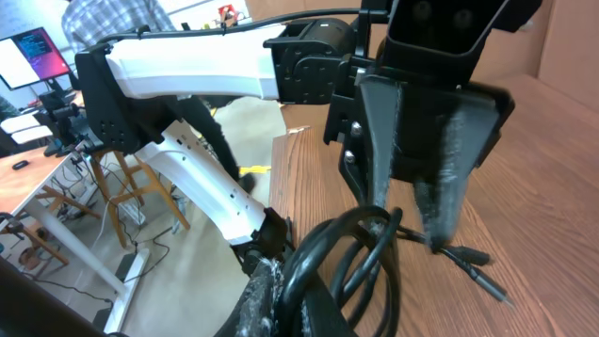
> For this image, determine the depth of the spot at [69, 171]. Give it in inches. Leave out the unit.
128.3
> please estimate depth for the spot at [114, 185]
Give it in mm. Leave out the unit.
2563
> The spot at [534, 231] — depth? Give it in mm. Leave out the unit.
524
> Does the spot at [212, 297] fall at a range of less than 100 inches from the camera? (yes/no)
Yes.
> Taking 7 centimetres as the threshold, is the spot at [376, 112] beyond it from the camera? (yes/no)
Yes.
